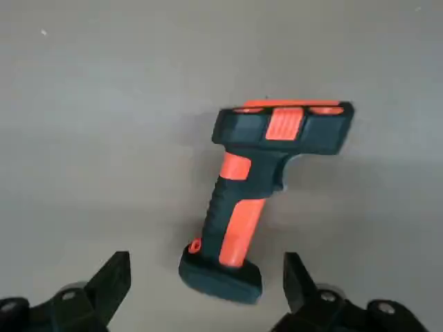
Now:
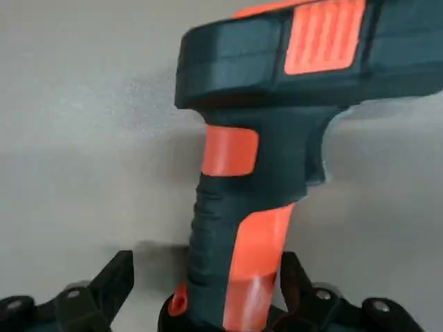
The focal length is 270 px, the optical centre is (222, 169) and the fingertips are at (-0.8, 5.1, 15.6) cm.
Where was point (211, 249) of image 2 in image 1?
[218, 216]
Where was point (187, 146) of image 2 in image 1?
[214, 160]
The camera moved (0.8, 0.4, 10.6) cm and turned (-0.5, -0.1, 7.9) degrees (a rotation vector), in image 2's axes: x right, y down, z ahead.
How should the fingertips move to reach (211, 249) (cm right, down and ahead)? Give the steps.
Same point in image 1: (218, 216)
Lens distortion: small
With the camera's turn undone = (218, 216) rotated by (0.5, 0.1, -7.9) degrees = (225, 214)
Disparity in y = 214 - 249 = -35 px
Pixels from centre = 214 - 169 = 45 px
Depth = (focal length × move down - pixels from centre × move ahead) / disparity = (270 × 0.4 - 45 × 10.6) / (-35) = (108 - 477) / (-35) = -369 / (-35) = 10.5 cm
Right of the camera = (x - centre x) × depth / focal length = (211 - 222) × 10.5 / 270 = -0.4 cm
Down from the camera = (y - centre y) × depth / focal length = (249 - 169) × 10.5 / 270 = 3.1 cm
From the fingertips = (right, down, depth) - fingertips = (-0.4, 3.1, 10.5) - (-0.8, 5.1, 15.6) = (0.4, -2.0, -5.1) cm
Between the fingers? no
